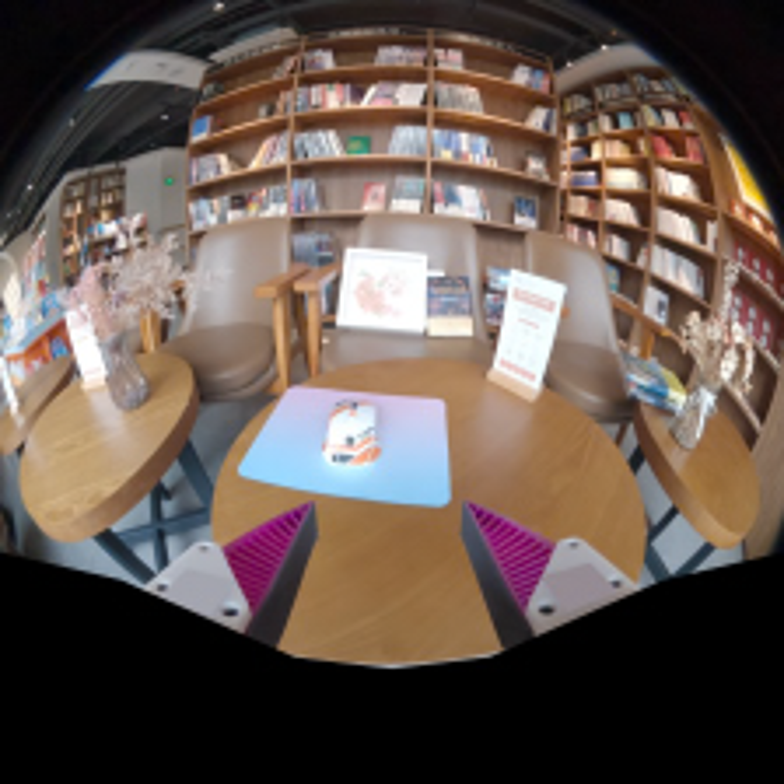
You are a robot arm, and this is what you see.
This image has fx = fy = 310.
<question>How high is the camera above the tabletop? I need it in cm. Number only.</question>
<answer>28.8</answer>
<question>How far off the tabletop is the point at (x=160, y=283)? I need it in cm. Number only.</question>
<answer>21.3</answer>
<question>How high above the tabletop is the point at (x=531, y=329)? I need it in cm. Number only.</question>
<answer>11.9</answer>
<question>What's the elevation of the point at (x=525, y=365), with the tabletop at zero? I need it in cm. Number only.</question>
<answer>4.9</answer>
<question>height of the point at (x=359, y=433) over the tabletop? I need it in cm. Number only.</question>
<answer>3.9</answer>
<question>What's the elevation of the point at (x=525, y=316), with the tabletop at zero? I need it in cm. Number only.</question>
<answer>13.5</answer>
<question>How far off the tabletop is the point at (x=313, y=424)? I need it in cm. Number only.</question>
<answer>0.0</answer>
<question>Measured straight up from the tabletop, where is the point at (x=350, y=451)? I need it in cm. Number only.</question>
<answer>2.8</answer>
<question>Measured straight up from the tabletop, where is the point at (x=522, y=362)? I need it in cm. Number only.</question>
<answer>5.3</answer>
